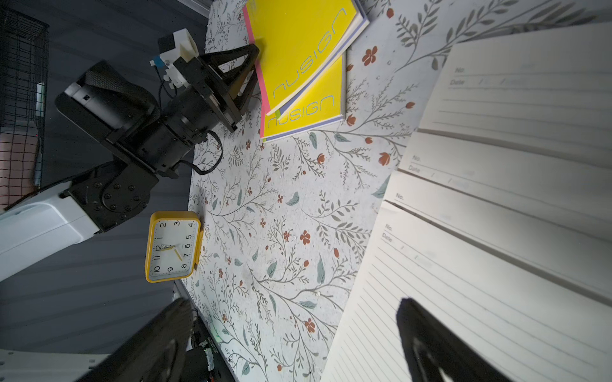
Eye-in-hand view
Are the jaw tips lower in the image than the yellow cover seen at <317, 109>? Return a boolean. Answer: true
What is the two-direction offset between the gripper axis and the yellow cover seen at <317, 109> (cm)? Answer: 2.3 cm to the right / 5.2 cm up
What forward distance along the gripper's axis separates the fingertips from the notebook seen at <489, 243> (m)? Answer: 0.049 m
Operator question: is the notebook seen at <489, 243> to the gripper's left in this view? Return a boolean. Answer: false
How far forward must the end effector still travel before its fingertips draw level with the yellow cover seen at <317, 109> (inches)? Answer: 8.0 in
